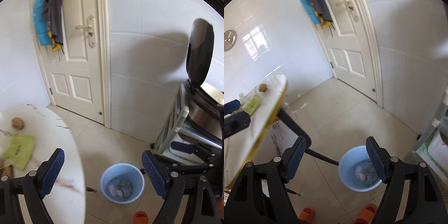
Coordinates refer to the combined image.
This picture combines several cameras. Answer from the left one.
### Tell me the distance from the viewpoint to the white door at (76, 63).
87.4 centimetres.

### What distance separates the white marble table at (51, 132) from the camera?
23.1 centimetres.

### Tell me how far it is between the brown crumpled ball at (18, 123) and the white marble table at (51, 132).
11.3 centimetres.

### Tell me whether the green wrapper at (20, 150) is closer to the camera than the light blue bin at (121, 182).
Yes.

